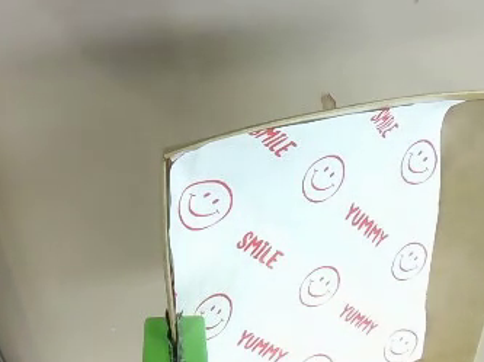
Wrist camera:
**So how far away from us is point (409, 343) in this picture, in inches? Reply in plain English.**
Seen from the camera, point (409, 343) lies at a depth of 8.7 inches.

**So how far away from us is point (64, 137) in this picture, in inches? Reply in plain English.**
Seen from the camera, point (64, 137) lies at a depth of 12.4 inches.

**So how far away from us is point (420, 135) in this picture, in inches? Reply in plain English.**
Seen from the camera, point (420, 135) lies at a depth of 7.4 inches.

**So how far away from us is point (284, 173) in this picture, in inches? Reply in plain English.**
Seen from the camera, point (284, 173) lies at a depth of 6.3 inches.

